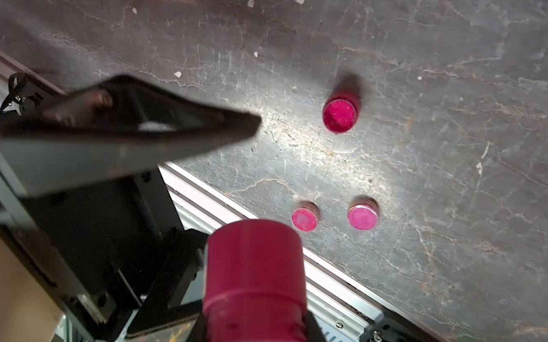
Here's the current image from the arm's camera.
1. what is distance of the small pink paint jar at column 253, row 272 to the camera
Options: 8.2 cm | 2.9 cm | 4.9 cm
8.2 cm
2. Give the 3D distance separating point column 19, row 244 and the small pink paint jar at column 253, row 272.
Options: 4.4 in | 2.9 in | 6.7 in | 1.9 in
4.4 in
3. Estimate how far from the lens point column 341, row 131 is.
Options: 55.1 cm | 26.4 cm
26.4 cm
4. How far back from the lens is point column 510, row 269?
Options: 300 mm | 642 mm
300 mm
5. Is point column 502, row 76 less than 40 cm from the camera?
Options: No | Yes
Yes
